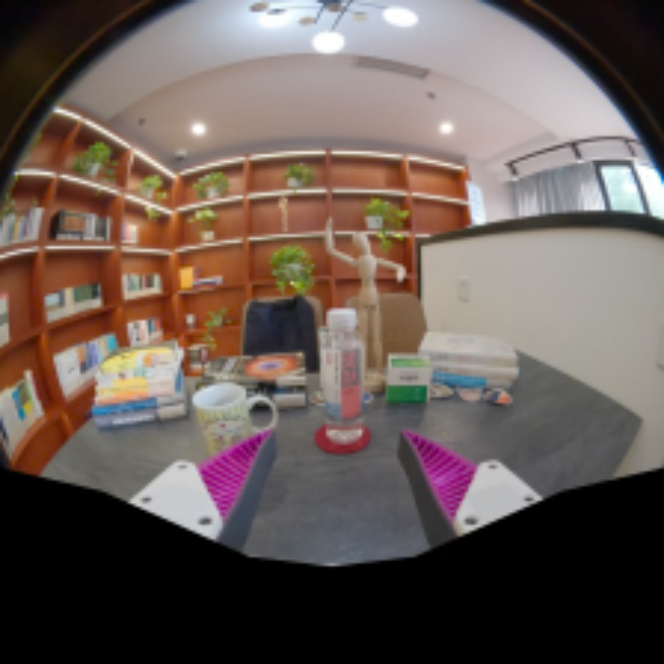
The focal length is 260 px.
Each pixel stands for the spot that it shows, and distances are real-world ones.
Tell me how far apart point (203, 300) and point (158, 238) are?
83.5 centimetres

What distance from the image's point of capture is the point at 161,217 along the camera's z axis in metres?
1.98

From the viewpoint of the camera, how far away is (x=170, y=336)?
222.9 centimetres

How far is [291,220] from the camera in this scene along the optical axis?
2257 millimetres

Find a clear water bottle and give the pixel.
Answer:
(345, 377)

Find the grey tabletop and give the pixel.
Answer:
(549,431)

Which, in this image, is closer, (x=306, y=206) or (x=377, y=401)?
(x=377, y=401)

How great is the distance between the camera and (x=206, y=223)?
84.23 inches

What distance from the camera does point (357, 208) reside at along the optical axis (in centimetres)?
228.4

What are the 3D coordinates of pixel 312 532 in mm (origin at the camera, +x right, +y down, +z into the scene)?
(-21, 206, 204)

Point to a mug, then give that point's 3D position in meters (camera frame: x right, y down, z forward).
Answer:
(232,419), at (-0.130, 0.114, 0.302)

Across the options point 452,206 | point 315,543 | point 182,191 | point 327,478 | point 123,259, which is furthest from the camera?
point 452,206

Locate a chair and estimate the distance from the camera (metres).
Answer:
(280, 327), 1.113 metres

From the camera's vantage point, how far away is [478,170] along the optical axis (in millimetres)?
2125

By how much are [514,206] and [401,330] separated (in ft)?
8.53

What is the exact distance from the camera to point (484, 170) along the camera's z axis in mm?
2126

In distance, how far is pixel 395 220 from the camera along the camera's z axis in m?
2.20

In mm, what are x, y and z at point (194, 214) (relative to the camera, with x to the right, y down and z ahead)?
(-1413, -1172, 2153)

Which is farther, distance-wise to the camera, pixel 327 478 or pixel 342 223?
pixel 342 223

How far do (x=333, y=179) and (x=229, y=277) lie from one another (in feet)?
4.56

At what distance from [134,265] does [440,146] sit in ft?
10.38
